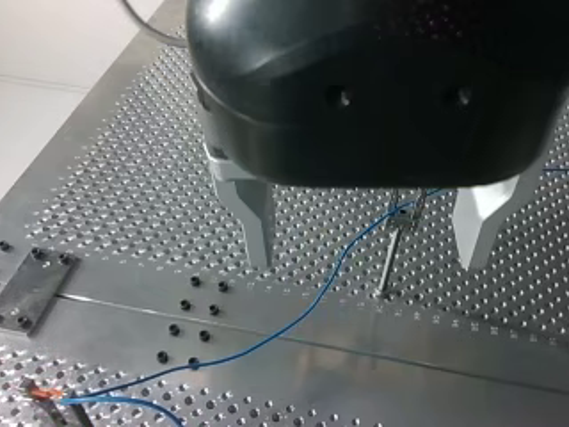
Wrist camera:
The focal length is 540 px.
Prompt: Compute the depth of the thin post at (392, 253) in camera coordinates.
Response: 20.7 in

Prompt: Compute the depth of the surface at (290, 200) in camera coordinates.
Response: 26.3 in

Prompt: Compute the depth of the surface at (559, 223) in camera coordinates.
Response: 25.5 in

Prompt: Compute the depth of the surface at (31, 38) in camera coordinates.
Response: 71.8 in

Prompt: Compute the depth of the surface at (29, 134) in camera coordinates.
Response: 70.8 in

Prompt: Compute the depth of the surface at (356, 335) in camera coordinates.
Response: 21.1 in

